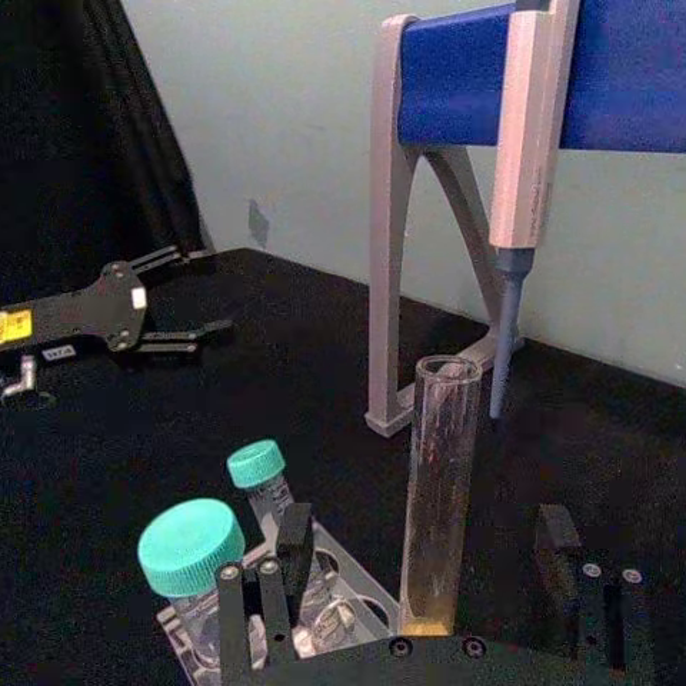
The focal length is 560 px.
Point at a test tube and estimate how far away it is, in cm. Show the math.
Location: (439, 502)
Edge pixels: (407, 494), (467, 498)
Span in pixels = sqrt((467 - 407)^2 + (498 - 494)^2) = 60 px
True span ≈ 1.8 cm
Distance from the camera = focal length * true span / span in pixels = 560 * 1.8 / 60 = 16.8 cm
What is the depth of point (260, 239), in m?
0.870
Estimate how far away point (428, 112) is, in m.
0.333
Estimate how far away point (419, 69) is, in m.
0.330
